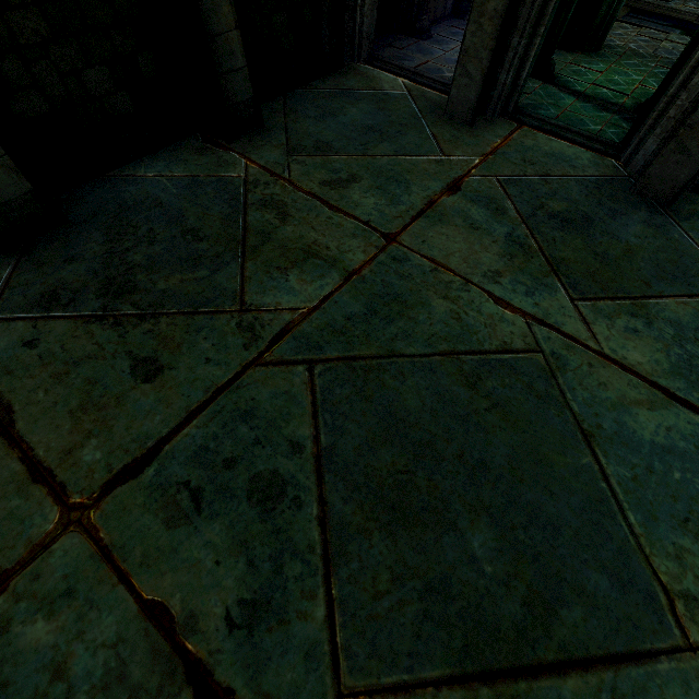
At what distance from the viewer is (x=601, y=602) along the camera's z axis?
2.43 m

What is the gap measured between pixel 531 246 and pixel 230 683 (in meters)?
5.03

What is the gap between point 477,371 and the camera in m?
3.38

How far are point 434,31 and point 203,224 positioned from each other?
358 inches

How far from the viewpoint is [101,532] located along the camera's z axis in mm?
2494

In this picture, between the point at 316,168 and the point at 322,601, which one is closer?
the point at 322,601

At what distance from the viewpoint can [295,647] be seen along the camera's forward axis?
222 centimetres

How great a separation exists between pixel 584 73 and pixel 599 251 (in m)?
6.58

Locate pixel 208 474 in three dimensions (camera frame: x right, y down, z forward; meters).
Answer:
(-1.11, 0.98, 2.74)

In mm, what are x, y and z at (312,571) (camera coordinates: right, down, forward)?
(-255, 1549, 2436)

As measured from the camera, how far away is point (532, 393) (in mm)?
3281

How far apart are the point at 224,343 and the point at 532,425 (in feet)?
9.68

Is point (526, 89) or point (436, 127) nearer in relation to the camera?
point (436, 127)

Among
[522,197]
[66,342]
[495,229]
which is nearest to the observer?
[66,342]

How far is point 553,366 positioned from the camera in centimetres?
346

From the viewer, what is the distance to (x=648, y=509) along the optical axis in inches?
109

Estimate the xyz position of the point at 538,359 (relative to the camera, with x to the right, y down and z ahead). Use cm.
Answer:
(189, 10, 349)

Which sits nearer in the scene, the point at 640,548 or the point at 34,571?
the point at 34,571

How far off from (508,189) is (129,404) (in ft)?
17.8

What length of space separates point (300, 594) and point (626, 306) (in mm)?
4361

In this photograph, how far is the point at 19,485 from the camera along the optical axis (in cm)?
263

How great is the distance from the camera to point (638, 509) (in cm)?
277

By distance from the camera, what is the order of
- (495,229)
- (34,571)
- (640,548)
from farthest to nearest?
(495,229), (640,548), (34,571)
